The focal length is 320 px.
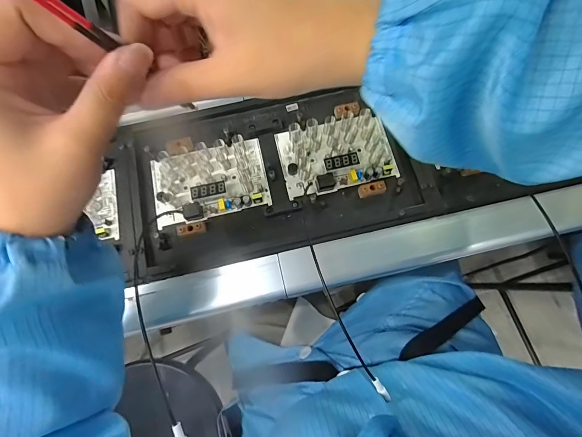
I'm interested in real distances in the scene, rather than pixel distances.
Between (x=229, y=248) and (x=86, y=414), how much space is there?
0.197 m

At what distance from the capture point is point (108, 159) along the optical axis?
1.286 ft

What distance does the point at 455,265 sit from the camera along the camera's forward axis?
58.4 cm

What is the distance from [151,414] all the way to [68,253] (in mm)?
593

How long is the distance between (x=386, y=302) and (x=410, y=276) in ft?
0.244

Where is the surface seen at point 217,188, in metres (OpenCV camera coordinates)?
(-0.085, -0.035, 0.369)

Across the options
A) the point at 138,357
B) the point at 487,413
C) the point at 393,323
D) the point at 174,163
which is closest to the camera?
the point at 487,413

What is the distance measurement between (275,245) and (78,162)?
0.249 m

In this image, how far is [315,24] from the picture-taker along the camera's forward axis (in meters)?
0.151

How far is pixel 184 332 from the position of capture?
44.40 inches

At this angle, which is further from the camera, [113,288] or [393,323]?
[393,323]

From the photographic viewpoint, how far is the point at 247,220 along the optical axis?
38.0 cm

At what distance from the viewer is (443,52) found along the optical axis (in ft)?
0.417

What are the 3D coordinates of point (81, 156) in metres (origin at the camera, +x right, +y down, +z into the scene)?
(-0.099, -0.029, 0.151)

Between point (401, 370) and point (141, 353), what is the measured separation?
98.3 cm

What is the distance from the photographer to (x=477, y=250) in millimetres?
366

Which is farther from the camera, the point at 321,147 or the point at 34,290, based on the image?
the point at 321,147

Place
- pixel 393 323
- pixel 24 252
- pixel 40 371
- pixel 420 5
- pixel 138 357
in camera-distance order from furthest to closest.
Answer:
pixel 138 357 → pixel 393 323 → pixel 40 371 → pixel 24 252 → pixel 420 5

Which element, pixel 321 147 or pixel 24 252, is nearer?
pixel 24 252

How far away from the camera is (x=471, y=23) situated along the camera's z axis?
0.390 feet

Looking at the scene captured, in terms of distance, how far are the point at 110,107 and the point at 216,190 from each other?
8.55 inches

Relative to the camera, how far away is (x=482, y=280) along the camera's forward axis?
109.9 cm

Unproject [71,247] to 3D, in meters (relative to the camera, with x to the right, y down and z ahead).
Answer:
(-0.119, 0.016, 0.174)
